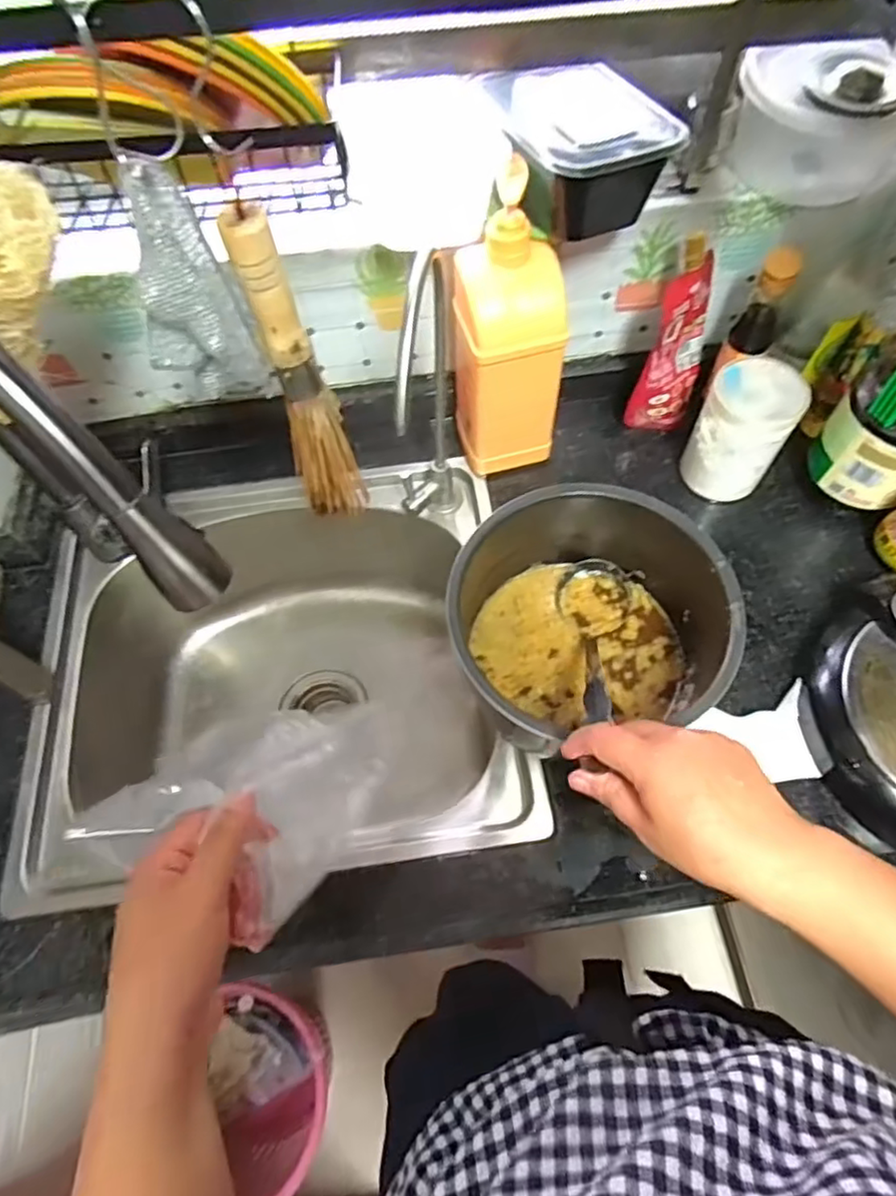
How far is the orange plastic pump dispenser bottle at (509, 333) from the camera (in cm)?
58.5
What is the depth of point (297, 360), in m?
0.428
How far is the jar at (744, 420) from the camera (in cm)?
63.8
